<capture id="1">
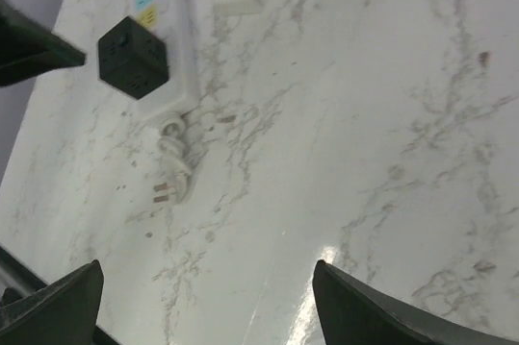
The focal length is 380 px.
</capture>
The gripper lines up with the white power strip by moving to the left.
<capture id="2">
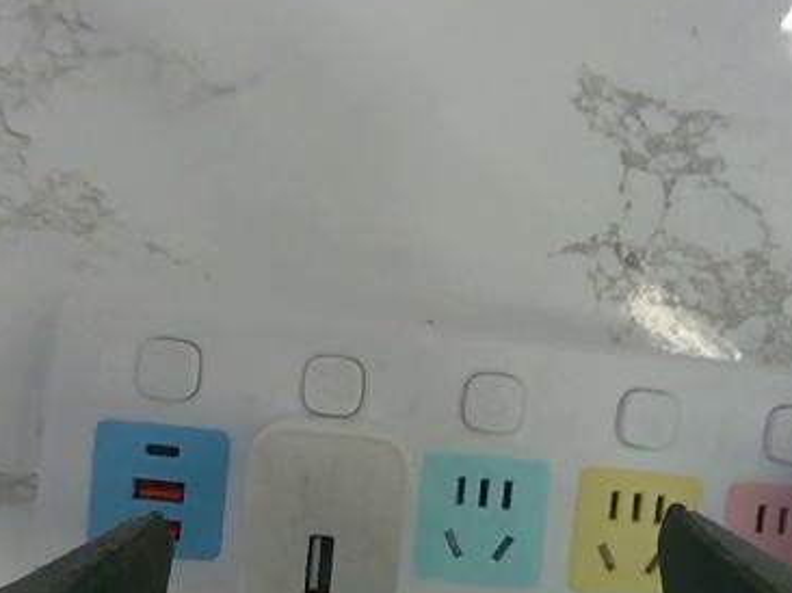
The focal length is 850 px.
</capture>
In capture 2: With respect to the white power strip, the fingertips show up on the left side of the frame.
